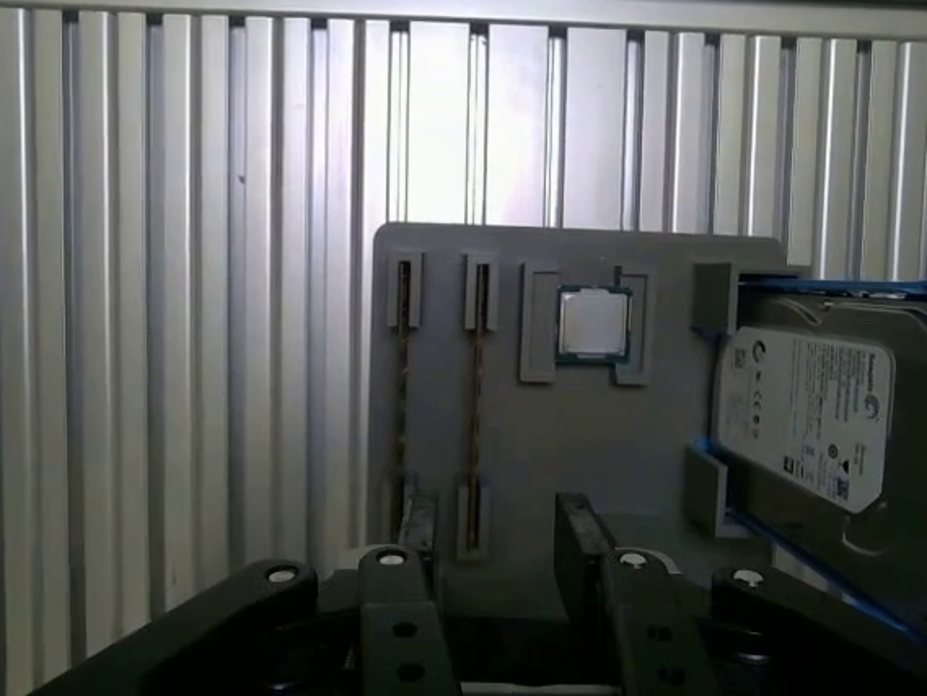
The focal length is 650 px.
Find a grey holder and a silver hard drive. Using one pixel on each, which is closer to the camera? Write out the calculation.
Grey holder: at (584, 453), depth ~ 32.3 cm
Silver hard drive: at (834, 437), depth ~ 22.9 cm
Compare the depths: 22.9 < 32.3
Closer to the camera: silver hard drive
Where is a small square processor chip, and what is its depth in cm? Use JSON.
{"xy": [593, 321], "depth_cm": 30.8}
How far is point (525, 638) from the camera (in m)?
0.295
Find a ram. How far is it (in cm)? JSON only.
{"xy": [474, 403], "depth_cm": 31.6}
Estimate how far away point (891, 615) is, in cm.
20.1
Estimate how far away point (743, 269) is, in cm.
28.4
